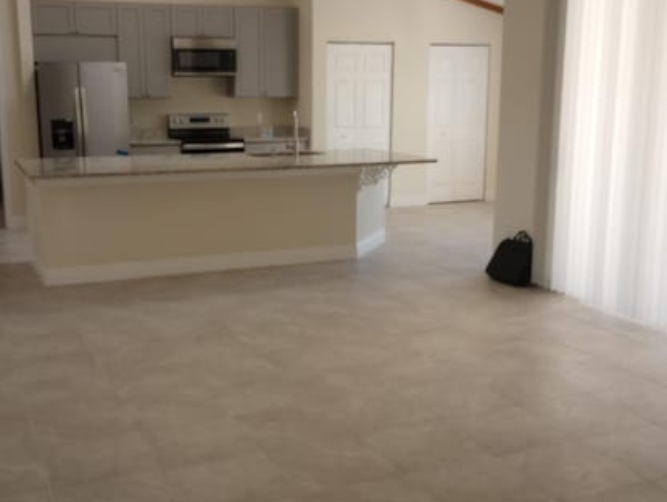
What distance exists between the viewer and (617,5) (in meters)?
5.07

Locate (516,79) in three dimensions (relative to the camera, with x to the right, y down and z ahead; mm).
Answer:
(1326, -1247, 6003)

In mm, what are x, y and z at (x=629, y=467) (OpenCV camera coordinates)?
(1157, 850, 3246)

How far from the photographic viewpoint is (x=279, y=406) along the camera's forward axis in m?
3.80

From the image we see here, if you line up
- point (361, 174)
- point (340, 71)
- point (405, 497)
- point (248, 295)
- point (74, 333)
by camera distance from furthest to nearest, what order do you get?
point (340, 71) > point (361, 174) > point (248, 295) > point (74, 333) > point (405, 497)

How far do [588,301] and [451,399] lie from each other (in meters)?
2.05

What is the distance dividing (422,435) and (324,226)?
3414 millimetres

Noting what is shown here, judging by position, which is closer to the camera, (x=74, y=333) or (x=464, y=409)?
(x=464, y=409)

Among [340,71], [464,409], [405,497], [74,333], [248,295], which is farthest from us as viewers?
[340,71]

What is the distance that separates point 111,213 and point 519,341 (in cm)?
307

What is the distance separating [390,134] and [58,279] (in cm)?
473

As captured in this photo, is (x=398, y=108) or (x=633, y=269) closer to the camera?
(x=633, y=269)

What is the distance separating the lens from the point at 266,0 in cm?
920

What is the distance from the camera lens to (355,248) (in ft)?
22.7

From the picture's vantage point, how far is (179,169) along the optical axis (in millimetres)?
5795

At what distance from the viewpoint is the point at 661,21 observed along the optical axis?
15.6 feet

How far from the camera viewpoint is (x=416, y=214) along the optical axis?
364 inches

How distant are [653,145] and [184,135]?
530cm

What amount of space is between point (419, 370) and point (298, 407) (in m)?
0.80

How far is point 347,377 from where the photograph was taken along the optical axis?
13.7 ft

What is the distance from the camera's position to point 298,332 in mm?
4908

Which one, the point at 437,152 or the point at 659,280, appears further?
the point at 437,152

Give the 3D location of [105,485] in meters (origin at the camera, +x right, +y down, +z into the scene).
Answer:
(-0.86, 0.88, 3.05)
